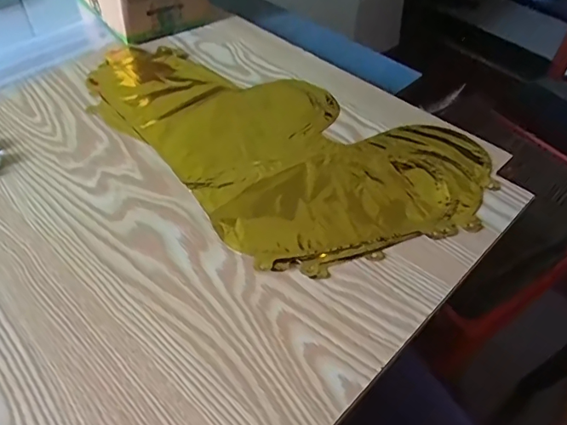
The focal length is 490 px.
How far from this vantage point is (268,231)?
0.42 m

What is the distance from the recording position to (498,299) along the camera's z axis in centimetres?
76.5

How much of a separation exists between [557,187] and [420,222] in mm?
625

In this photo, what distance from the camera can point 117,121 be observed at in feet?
1.74

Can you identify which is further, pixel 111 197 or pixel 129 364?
pixel 111 197

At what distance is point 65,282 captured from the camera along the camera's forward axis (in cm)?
38.5

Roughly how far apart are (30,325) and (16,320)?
1.2 cm

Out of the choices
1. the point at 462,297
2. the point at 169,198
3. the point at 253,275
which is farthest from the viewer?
the point at 462,297

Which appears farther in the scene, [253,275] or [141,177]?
[141,177]

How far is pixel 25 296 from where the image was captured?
14.80 inches

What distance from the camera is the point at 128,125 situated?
0.53 metres

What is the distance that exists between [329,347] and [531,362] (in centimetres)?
116.4

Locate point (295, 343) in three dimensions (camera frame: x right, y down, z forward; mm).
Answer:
(9, 96, 356)

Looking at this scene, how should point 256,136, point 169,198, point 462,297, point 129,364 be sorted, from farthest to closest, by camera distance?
point 462,297 → point 256,136 → point 169,198 → point 129,364

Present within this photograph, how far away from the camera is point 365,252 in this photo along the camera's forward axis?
414 mm

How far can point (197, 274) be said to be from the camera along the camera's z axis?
0.40m

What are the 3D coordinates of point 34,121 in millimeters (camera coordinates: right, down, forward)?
(-268, -98, 527)

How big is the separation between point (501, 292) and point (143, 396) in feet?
2.02

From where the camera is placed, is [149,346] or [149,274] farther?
[149,274]

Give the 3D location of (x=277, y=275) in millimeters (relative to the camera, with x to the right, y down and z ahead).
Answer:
(-4, 51, 394)

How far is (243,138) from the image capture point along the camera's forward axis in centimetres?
50.2

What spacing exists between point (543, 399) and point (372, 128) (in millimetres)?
955

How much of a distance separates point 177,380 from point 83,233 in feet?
0.54
